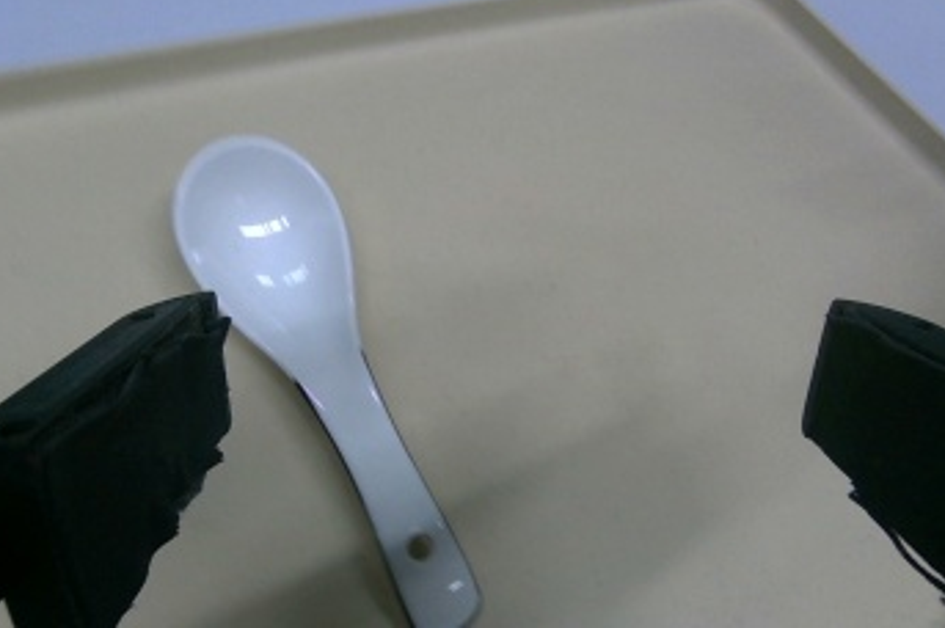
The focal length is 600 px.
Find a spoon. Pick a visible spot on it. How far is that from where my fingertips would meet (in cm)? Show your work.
Where the fingertips would meet: pixel (511, 337), depth ≈ 11.4 cm
Spoon: pixel (260, 224), depth ≈ 16.5 cm
Forward = object depth − fingertip depth = 16.5 − 11.4 = 5.1 cm
Right of the fingertips ≈ -6.5 cm
Down from the fingertips ≈ -2.8 cm
Distance = √(forward² + right² + down²) = √(5.1² + (-6.5)² + (-2.8)²) = 8.7 cm
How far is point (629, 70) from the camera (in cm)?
25.8
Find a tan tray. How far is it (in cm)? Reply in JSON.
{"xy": [629, 166], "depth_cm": 22.8}
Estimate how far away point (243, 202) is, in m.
0.16
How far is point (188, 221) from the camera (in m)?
0.16
